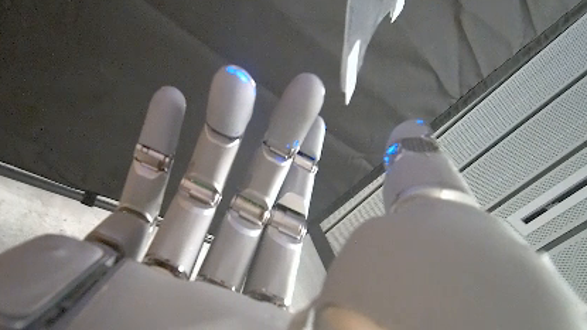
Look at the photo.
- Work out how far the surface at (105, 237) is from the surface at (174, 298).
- 42 millimeters
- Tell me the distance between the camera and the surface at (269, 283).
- 105 millimeters
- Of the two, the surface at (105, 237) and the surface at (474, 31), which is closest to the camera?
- The surface at (105, 237)
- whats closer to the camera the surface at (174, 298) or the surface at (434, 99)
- The surface at (174, 298)
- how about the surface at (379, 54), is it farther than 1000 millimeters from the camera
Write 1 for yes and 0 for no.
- 0
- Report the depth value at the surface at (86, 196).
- 588 millimeters
